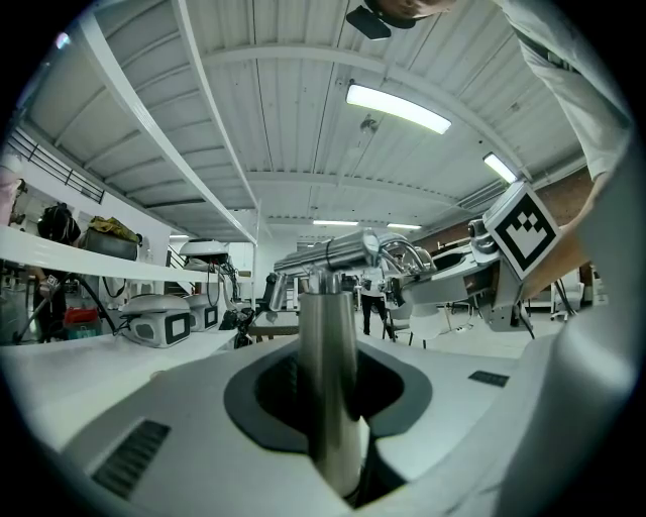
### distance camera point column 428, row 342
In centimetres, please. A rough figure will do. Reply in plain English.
The camera sees point column 428, row 342 at a depth of 172 cm.

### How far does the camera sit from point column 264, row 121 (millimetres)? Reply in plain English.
Point column 264, row 121 appears at a camera distance of 1418 mm.

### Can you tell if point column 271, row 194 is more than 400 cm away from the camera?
No.

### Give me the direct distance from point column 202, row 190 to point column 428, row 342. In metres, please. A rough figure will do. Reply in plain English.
Point column 202, row 190 and point column 428, row 342 sit about 2.83 m from each other.

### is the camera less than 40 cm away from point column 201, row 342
No.

